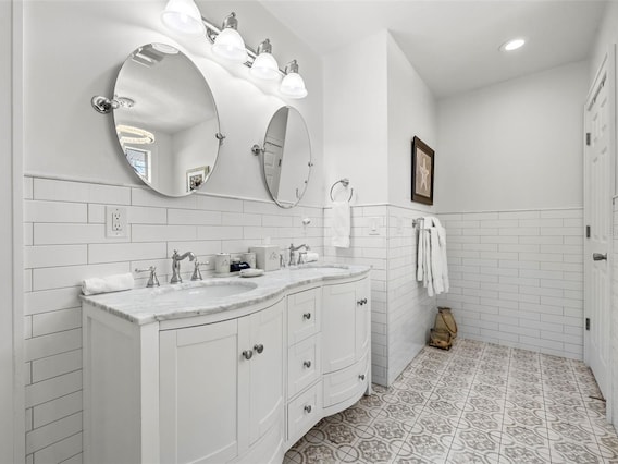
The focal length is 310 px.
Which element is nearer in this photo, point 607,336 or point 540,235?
point 607,336

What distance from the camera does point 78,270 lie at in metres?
1.16

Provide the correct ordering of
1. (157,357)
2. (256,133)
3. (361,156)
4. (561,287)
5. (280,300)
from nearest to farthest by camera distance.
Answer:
1. (157,357)
2. (280,300)
3. (256,133)
4. (361,156)
5. (561,287)

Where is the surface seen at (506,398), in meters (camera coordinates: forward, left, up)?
(2.13, -1.33, -1.12)

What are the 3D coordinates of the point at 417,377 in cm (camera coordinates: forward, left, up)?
(243, -84, -113)

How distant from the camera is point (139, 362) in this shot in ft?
2.77

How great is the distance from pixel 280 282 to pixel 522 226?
8.97 ft

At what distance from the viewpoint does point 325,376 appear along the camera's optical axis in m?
1.70

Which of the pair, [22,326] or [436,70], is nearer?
[22,326]

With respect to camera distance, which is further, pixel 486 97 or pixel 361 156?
pixel 486 97

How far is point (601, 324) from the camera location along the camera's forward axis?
7.35ft

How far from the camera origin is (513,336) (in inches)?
122

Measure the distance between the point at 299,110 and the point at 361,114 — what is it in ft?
1.58

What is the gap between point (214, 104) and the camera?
166 cm

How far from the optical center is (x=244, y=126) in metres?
1.89

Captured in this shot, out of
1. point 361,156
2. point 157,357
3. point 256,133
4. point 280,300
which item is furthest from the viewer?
point 361,156

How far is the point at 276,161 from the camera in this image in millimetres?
2109

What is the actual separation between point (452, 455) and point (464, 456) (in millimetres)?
57

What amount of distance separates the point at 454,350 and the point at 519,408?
39.6 inches

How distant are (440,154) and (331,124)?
156 cm

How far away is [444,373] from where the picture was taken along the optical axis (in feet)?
8.22

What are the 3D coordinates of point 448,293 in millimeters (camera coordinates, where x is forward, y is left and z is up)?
(3426, -1520, -671)

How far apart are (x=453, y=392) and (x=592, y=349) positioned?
1.30 m
